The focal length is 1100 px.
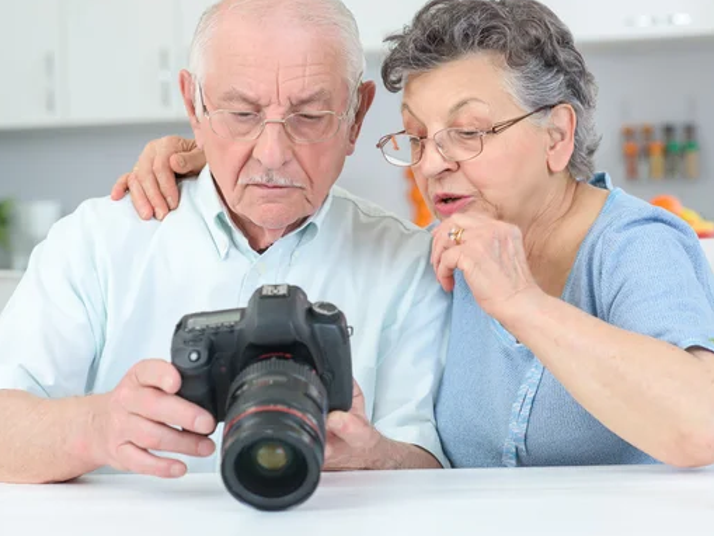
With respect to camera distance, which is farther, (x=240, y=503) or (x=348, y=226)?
(x=348, y=226)

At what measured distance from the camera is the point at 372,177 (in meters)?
4.11

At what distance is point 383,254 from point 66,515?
0.68 metres

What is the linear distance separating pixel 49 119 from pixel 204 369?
3.27 metres

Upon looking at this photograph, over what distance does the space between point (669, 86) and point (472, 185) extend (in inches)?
109

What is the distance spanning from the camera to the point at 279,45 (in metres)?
1.37

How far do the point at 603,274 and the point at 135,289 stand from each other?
61 cm

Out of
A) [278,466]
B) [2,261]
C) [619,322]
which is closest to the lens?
[278,466]

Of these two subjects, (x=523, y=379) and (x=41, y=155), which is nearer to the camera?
(x=523, y=379)

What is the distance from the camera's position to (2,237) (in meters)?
4.14

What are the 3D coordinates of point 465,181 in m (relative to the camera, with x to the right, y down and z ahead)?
(0.14, -0.11, 1.37)

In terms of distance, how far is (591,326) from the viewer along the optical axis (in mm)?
1107

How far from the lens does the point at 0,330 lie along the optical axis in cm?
139

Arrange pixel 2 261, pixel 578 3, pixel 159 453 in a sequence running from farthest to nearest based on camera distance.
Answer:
1. pixel 2 261
2. pixel 578 3
3. pixel 159 453

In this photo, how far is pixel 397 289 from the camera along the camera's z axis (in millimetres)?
1516

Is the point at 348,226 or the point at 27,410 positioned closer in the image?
the point at 27,410

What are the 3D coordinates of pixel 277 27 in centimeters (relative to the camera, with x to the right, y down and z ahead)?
(-10, -30, 138)

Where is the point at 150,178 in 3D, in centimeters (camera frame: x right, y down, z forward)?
(-29, -13, 154)

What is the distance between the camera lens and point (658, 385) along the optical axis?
1.07 meters

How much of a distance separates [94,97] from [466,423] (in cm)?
293

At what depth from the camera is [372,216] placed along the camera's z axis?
63.2 inches

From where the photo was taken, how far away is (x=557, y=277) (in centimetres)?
137

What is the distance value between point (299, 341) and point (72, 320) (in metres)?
0.56
